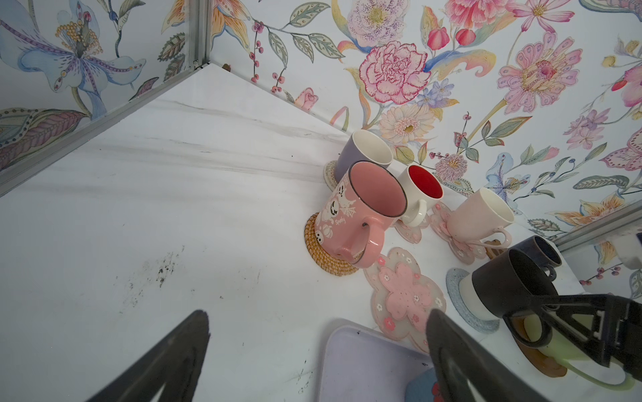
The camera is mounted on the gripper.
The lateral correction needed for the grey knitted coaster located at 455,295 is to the right.
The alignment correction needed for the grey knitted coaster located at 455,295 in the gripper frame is 9.8 inches right and 9.5 inches down.
